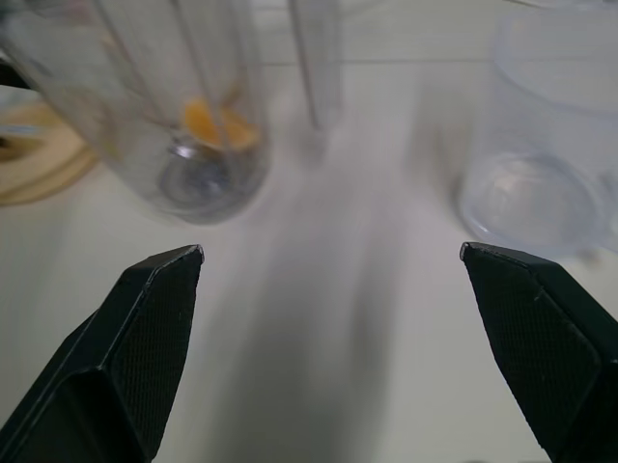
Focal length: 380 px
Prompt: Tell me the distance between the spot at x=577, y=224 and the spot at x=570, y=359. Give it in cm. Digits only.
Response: 21.0

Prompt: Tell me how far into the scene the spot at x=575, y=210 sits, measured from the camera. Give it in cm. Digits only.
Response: 23.6

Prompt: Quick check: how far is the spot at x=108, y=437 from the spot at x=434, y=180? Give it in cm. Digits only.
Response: 24.5

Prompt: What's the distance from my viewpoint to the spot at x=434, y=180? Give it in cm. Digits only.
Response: 26.2

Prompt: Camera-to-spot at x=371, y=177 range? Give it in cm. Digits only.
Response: 27.2

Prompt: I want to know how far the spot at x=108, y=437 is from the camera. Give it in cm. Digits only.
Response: 6.0

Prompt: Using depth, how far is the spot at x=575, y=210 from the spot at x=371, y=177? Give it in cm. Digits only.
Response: 12.9

